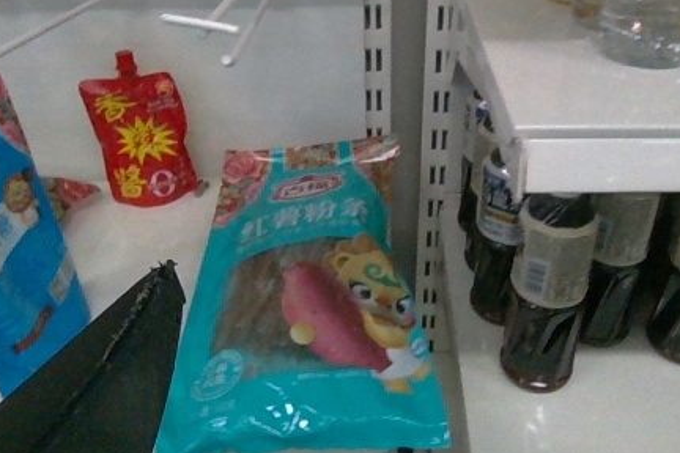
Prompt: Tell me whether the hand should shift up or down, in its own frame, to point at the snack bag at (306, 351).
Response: down

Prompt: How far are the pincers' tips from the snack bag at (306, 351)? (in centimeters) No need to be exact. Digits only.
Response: 39

